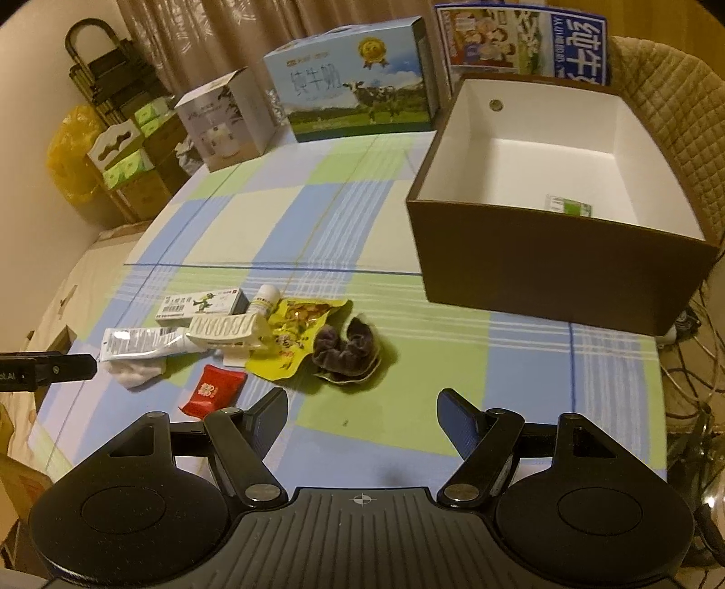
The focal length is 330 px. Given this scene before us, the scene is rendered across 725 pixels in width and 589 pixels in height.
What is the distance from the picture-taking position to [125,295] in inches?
18.72

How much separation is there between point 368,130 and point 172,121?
3.485 ft

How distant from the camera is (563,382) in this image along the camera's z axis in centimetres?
23.4

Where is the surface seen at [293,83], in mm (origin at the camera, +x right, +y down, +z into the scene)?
(-121, -416, 501)

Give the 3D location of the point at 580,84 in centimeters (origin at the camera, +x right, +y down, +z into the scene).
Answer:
(30.9, -32.3, 31.9)

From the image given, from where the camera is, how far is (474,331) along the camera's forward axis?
0.285 metres

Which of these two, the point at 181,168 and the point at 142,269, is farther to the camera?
the point at 181,168

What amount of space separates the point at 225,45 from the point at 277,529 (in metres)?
1.915

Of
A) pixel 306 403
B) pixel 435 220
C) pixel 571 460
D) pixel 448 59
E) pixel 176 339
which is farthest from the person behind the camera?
pixel 448 59

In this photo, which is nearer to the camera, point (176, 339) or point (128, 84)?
point (176, 339)

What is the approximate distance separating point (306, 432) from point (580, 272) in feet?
0.817

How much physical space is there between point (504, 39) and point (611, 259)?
17.08 inches

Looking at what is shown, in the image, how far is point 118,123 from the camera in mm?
1247

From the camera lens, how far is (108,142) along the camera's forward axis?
3.654ft

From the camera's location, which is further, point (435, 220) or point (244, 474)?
point (435, 220)

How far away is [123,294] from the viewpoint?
479 millimetres

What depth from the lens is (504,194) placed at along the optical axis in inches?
14.80

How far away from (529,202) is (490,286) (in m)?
0.177

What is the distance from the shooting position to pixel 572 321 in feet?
0.849

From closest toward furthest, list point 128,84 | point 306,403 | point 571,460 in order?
point 571,460 → point 306,403 → point 128,84

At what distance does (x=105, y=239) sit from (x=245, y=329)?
165.2cm

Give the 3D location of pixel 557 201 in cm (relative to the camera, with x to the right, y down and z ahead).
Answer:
(21.1, -12.1, 30.7)

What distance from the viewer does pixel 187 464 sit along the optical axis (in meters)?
0.245
